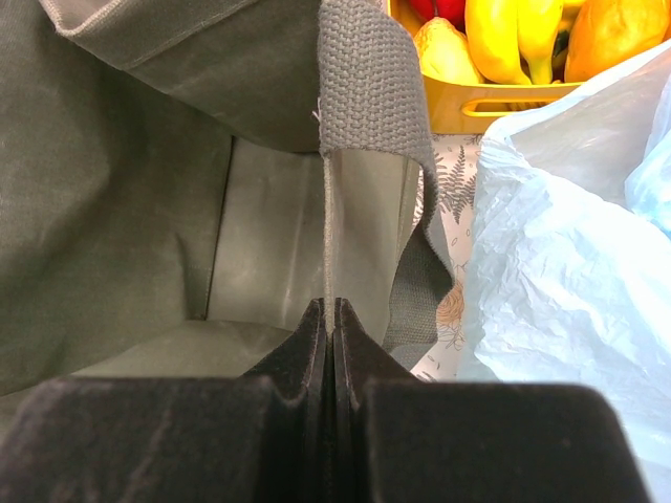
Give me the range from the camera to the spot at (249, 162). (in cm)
41.9 cm
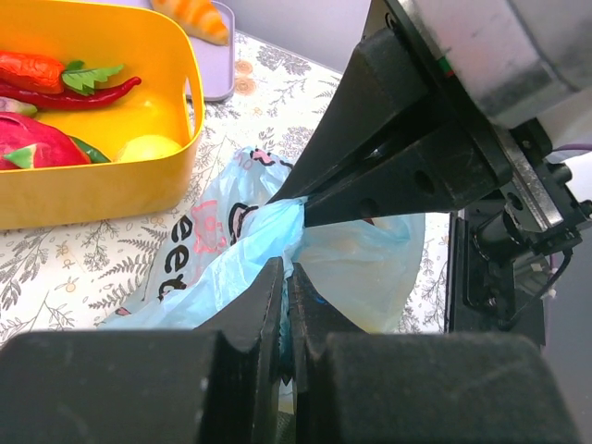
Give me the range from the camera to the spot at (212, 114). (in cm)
49.7 cm
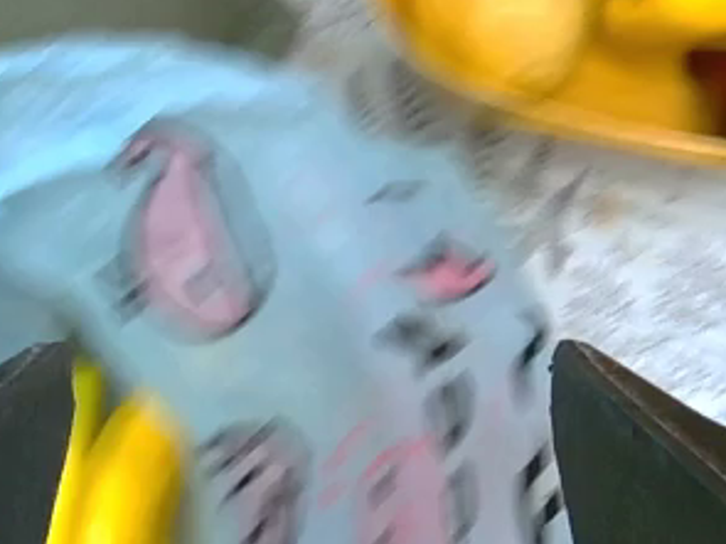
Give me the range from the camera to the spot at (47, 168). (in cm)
24.5 cm
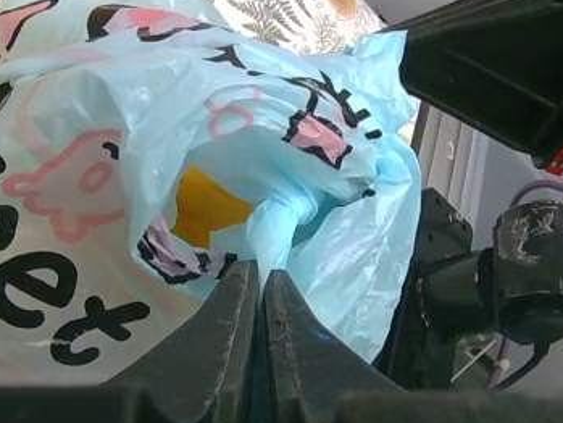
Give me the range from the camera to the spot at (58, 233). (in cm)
16.2 cm
